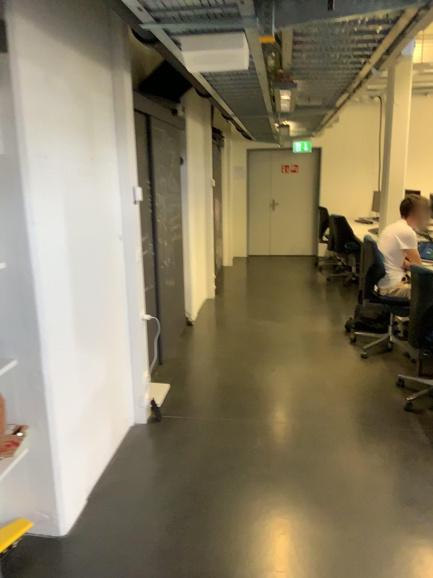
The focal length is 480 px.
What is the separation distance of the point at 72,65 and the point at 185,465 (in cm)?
212

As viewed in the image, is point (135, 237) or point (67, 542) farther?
point (135, 237)

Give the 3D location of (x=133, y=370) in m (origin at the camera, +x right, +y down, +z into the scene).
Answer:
(-0.51, 0.54, 2.95)

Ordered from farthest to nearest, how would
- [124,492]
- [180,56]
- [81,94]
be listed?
[124,492], [81,94], [180,56]

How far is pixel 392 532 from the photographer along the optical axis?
7.05ft

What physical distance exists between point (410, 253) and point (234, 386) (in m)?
1.84

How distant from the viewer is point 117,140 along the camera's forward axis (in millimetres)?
2768

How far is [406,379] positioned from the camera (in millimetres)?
3510

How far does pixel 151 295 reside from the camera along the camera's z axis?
3869mm

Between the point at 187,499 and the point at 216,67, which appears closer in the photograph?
the point at 216,67

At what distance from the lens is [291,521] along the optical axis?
7.31 ft

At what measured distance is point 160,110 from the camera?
12.5 ft

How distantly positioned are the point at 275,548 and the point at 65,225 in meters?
1.67

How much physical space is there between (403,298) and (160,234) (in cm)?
211

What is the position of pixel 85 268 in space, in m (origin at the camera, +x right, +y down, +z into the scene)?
(-0.64, -0.07, 2.37)

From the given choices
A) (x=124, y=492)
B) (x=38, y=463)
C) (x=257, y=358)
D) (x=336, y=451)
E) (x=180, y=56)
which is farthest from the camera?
(x=257, y=358)

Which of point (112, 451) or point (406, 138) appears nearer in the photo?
point (112, 451)

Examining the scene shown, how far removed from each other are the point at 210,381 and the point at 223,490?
1.31 metres

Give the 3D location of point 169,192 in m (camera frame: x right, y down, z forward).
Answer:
(-0.39, -0.77, 4.07)

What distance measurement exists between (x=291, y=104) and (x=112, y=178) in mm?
1828

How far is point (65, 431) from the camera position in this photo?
215 centimetres

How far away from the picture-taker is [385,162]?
4.73 meters

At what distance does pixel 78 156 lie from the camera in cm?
227
